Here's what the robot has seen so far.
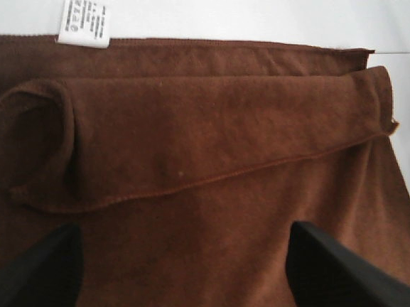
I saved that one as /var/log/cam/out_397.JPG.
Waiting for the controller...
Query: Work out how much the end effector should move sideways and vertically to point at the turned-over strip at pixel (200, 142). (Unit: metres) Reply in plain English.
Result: Needs 0.012 metres to the right and 0.001 metres up to point at the turned-over strip at pixel (200, 142).
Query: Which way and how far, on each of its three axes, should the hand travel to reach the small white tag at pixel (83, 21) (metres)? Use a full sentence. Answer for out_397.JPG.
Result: You'd move 0.053 metres to the left, 0.072 metres up and 0.102 metres forward.
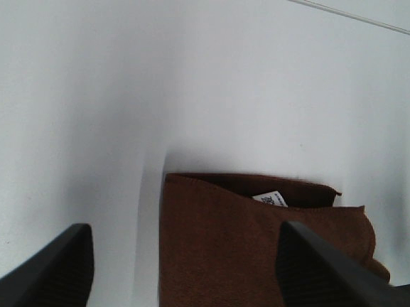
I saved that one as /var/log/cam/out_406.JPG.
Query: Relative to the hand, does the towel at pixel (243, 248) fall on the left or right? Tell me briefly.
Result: Right, judging by the image.
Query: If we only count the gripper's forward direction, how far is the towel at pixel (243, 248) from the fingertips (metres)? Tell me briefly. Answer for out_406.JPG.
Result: 0.103 metres along the approach axis.
